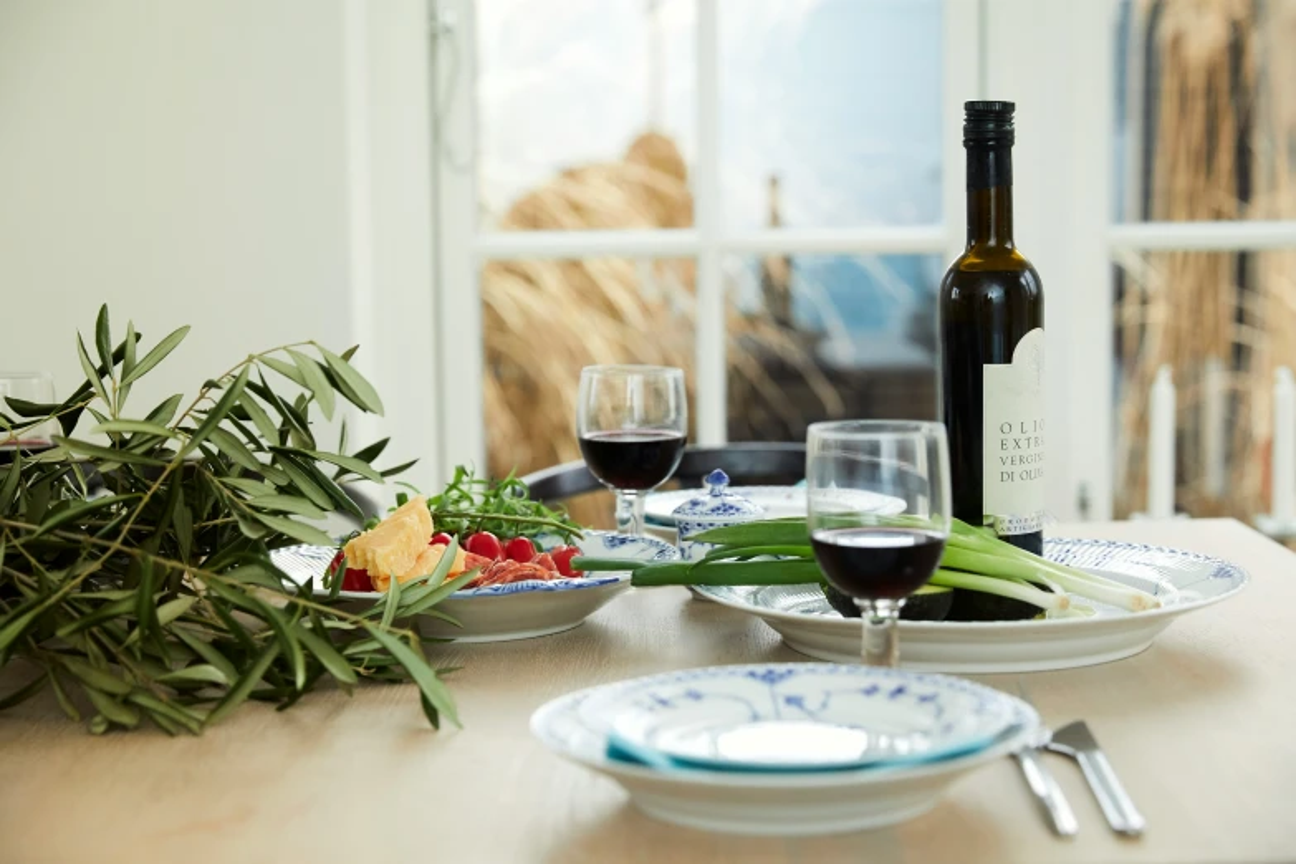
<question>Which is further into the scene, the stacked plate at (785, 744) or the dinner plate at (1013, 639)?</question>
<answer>I think the dinner plate.</answer>
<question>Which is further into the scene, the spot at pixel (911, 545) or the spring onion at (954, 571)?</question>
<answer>I think the spring onion at (954, 571).</answer>
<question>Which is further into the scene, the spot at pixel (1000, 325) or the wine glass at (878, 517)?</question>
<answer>I think the spot at pixel (1000, 325).</answer>
